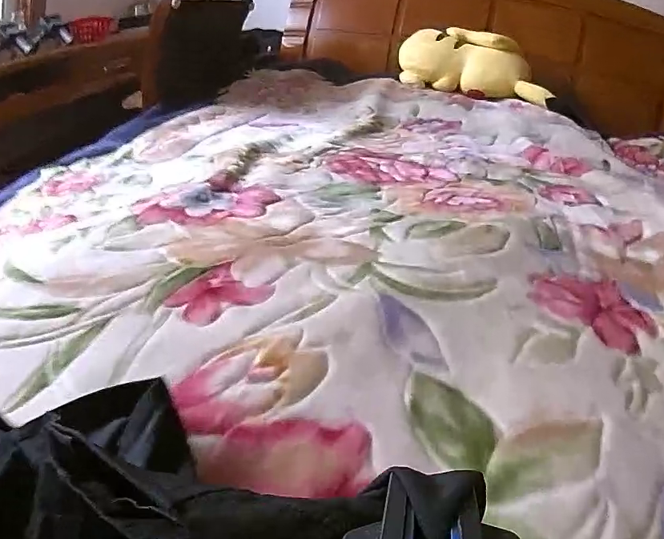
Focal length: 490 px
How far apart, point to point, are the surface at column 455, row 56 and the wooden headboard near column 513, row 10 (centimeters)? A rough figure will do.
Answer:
32 centimeters
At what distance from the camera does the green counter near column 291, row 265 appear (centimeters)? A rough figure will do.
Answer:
This image doesn't seem to have a green counter in it.
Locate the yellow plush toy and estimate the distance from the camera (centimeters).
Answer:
column 464, row 62, 139 centimeters
